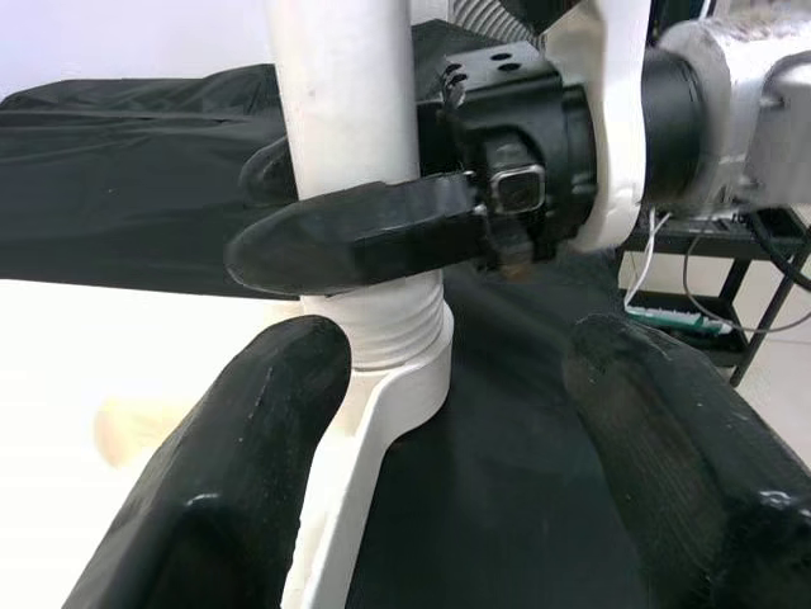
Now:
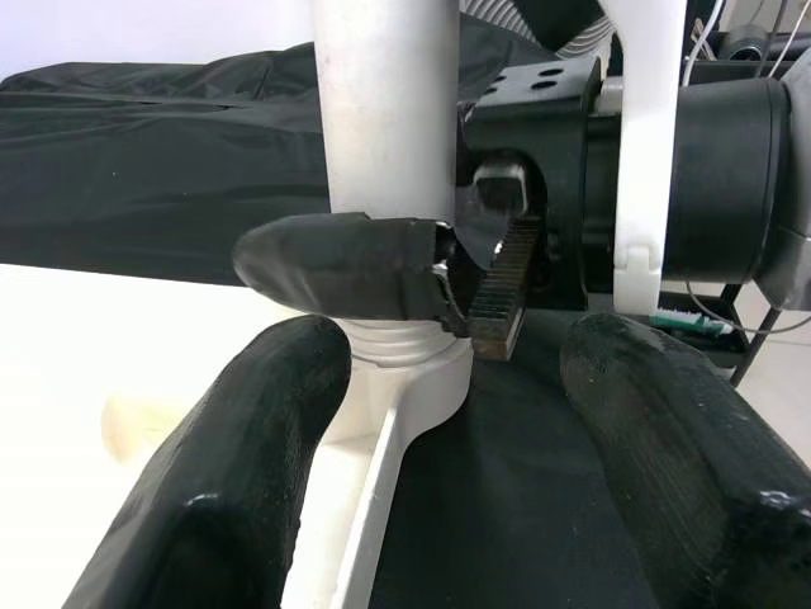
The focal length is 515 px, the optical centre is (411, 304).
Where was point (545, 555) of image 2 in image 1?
[518, 552]
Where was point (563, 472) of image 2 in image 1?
[537, 472]
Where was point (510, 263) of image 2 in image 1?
moved
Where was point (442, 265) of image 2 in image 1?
moved
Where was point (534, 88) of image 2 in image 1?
moved
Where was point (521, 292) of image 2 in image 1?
moved
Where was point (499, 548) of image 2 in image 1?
[474, 546]
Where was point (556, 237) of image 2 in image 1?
moved
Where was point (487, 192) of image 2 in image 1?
moved
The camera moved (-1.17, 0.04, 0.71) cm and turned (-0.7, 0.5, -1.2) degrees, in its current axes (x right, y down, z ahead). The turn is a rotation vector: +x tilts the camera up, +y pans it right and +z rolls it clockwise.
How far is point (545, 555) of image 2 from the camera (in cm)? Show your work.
Match in image 1: (518, 552)
Lens distortion: small
Without the rotation = (518, 552) rotated by (0.7, -0.5, 1.2) degrees = (508, 546)
Shift in x = 508 - 545 = -37 px
Pixels from centre = 508 - 411 = 97 px
Depth = (focal length · move right - pixels from centre · move ahead) / shift = (515 · (-1.17) - 97 · 0.71) / (-37) = (-602.55 - 68.87) / (-37) = -671.42 / (-37) = 18.1 cm
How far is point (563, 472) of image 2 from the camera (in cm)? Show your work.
Match in image 1: (537, 472)
Lens distortion: small
Without the rotation = (537, 472) rotated by (0.7, -0.5, 1.2) degrees = (528, 467)
Shift in x = 528 - 563 = -35 px
Pixels from centre = 528 - 411 = 117 px
Depth = (focal length · move right - pixels from centre · move ahead) / shift = (515 · (-1.17) - 117 · 0.71) / (-35) = (-602.55 - 83.07) / (-35) = -685.62 / (-35) = 19.6 cm
